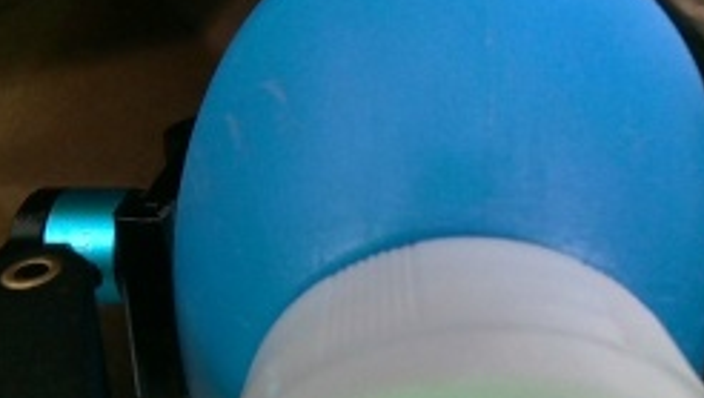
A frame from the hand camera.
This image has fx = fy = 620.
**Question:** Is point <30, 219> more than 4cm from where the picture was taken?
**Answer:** Yes.

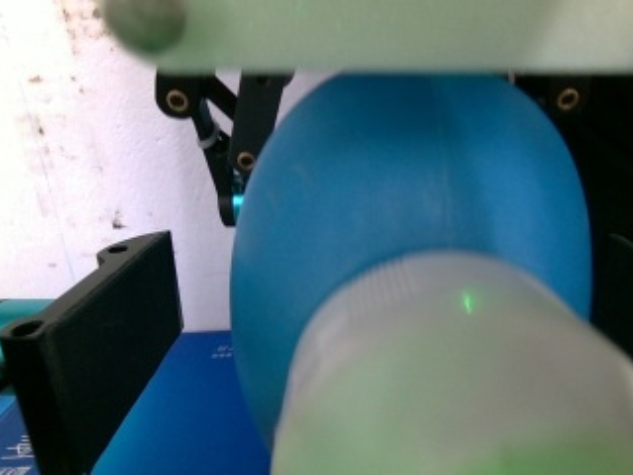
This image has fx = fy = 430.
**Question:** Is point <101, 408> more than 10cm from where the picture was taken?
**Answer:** No.

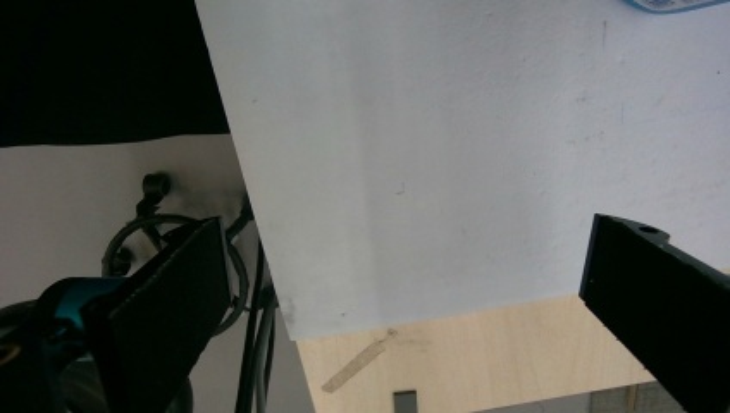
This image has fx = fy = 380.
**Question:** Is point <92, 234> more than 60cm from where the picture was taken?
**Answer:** Yes.

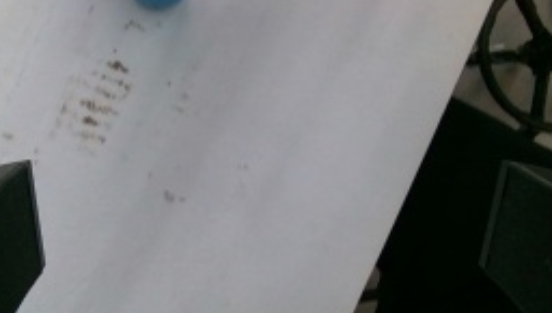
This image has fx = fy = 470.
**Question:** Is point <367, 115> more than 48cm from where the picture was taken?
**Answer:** No.

